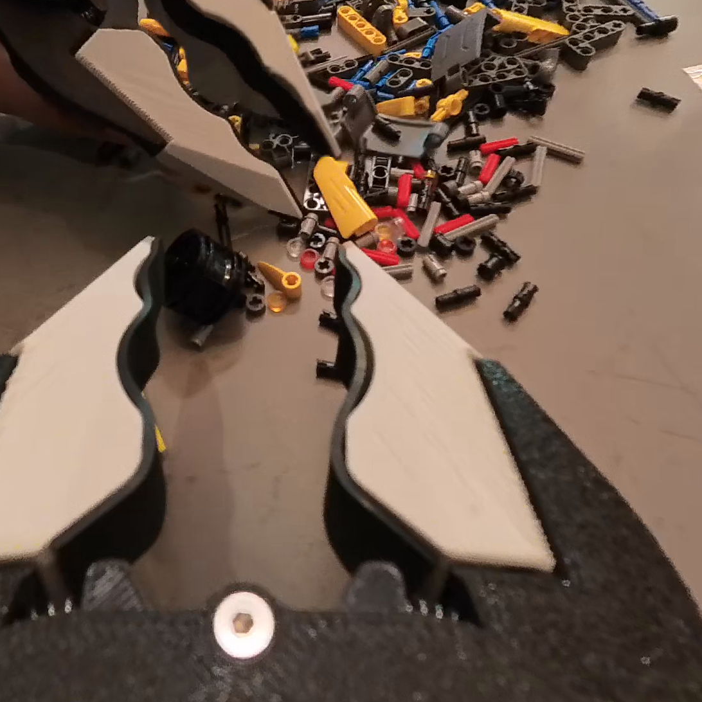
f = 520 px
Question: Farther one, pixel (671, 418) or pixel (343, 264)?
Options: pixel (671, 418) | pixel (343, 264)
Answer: pixel (671, 418)

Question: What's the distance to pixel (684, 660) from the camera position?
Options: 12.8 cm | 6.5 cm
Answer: 6.5 cm

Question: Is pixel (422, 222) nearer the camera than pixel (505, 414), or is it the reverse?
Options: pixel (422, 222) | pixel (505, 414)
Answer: pixel (505, 414)

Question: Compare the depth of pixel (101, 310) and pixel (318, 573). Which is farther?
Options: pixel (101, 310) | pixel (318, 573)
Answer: pixel (318, 573)

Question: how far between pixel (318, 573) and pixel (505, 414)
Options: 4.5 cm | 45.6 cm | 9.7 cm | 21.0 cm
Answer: 9.7 cm

